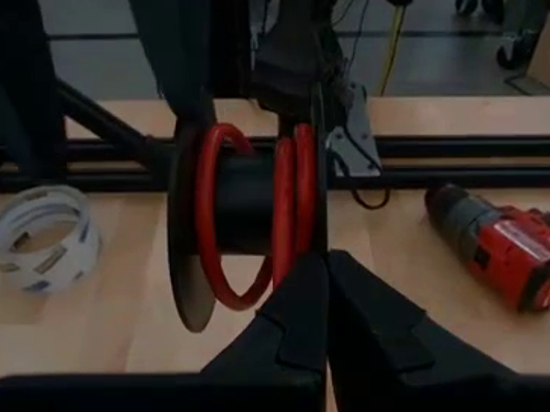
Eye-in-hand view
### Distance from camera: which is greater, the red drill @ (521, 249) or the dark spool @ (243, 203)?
red drill

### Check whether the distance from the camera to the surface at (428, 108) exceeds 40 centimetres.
Yes.

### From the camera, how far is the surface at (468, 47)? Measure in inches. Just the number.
92.3

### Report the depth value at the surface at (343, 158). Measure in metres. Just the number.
0.530

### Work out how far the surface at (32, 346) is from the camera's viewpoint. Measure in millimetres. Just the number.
414

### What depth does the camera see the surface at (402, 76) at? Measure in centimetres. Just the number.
217.1

